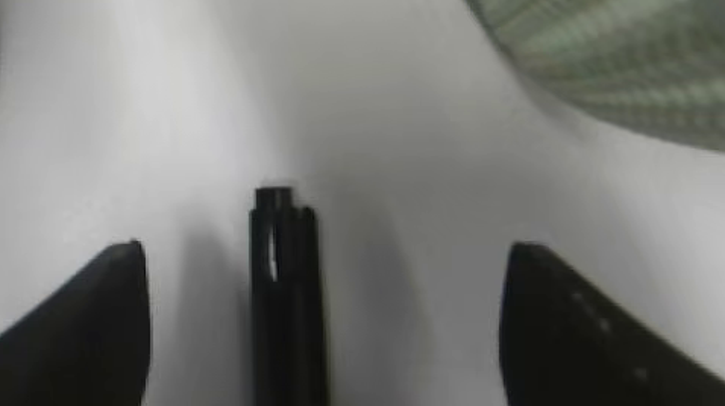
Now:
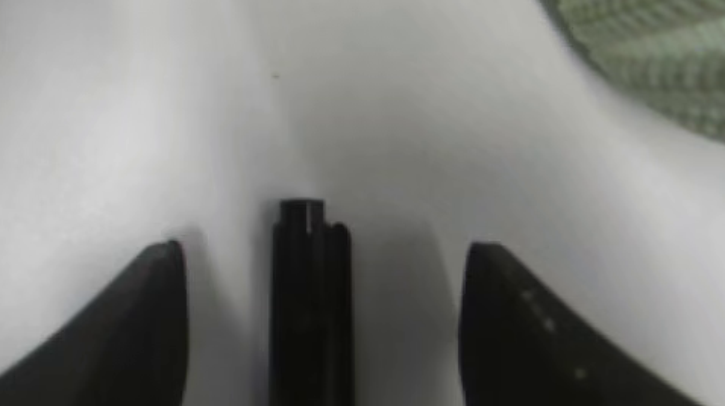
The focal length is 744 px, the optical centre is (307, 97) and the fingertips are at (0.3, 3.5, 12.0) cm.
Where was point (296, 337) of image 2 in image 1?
[271, 303]
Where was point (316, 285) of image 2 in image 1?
[286, 260]
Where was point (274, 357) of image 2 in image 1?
[254, 322]
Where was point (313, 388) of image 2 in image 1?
[287, 345]
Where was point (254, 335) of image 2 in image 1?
[238, 306]
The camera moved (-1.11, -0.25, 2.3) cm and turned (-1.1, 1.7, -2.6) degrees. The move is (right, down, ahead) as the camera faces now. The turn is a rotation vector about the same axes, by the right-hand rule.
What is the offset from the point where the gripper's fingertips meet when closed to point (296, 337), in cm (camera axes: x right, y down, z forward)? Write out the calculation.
Match in image 1: (271, 303)
Lens distortion: small
Without the rotation = (271, 303) rotated by (1.1, -1.7, 2.6) degrees = (240, 286)
Shift in x = 240 - 296 = -56 px
Pixels from centre = 240 - 307 = -67 px
Depth = (focal length * move right - pixels from centre * move ahead) / shift = (744 * (-1.11) - (-67) * 2.3) / (-56) = (-825.84 - (-154.1)) / (-56) = -671.74 / (-56) = 12.0 cm
Right of the camera = (x - centre x) * depth / focal length = (296 - 307) * 12.0 / 744 = -0.2 cm
Down from the camera = (y - centre y) * depth / focal length = (337 - 97) * 12.0 / 744 = 3.9 cm
Offset = (right, down, depth) - fingertips = (-0.2, 3.9, 12.0) - (0.3, 3.5, 12.0) = (-0.5, 0.4, 0.0) cm
Between the fingers? yes
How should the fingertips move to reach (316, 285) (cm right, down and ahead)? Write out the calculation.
Match in image 1: (286, 260)
Lens distortion: small
Without the rotation = (286, 260) rotated by (1.1, -1.7, 2.6) degrees = (257, 244)
Shift in x = 257 - 316 = -59 px
Pixels from centre = 257 - 307 = -50 px
Depth = (focal length * move right - pixels from centre * move ahead) / shift = (744 * (-1.11) - (-50) * 2.3) / (-59) = (-825.84 - (-115)) / (-59) = -710.84 / (-59) = 12.0 cm
Right of the camera = (x - centre x) * depth / focal length = (316 - 307) * 12.0 / 744 = 0.1 cm
Down from the camera = (y - centre y) * depth / focal length = (285 - 97) * 12.0 / 744 = 3.0 cm
Offset = (right, down, depth) - fingertips = (0.1, 3.0, 12.0) - (0.3, 3.5, 12.0) = (-0.2, -0.5, 0.0) cm
Between the fingers? yes
